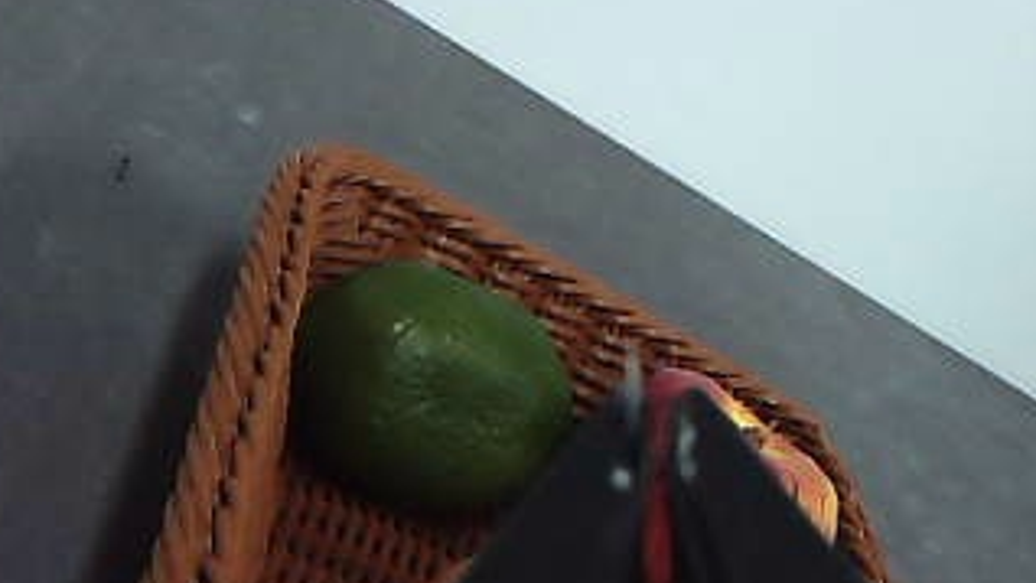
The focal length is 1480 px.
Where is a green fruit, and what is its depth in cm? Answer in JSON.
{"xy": [428, 389], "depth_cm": 36.4}
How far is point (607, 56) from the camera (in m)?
0.778
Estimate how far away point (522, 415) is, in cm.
37.9
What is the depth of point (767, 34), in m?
0.784
